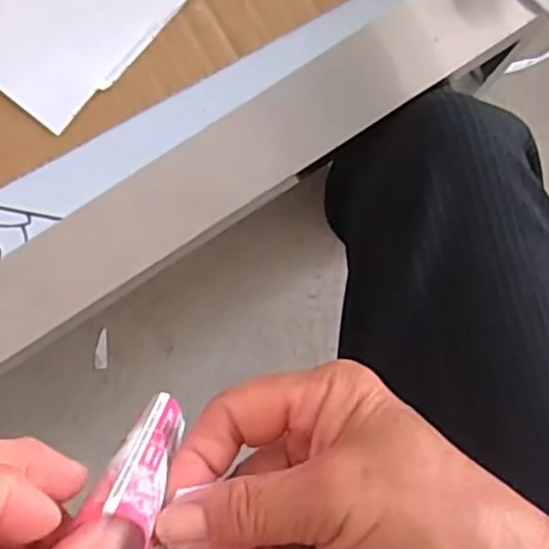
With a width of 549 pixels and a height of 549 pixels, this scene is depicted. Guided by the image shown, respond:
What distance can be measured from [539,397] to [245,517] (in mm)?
175

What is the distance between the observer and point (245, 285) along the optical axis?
845 mm

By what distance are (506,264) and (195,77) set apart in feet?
0.670

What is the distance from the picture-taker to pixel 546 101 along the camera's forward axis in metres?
0.852

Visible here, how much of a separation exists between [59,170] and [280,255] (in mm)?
470

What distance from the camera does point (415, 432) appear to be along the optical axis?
213 millimetres

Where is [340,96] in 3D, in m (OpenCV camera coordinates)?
(0.039, -0.105, 0.390)

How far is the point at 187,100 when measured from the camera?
39.1 cm

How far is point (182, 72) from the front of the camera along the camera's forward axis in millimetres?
392

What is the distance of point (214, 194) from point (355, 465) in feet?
0.737

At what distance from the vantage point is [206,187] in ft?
1.299

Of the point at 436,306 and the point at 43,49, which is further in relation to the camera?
the point at 43,49

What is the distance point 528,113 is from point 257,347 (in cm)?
45.7

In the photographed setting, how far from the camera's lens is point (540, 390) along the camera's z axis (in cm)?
32.2

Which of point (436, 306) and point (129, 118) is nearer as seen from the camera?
point (436, 306)

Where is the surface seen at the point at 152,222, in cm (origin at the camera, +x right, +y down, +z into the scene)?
(-7.0, -3.1, 39.1)

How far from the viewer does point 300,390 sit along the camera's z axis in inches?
9.13

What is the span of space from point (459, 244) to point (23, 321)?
0.239 meters

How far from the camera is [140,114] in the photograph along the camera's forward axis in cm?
39.0

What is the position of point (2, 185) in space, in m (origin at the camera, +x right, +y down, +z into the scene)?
(-0.154, -0.052, 0.388)
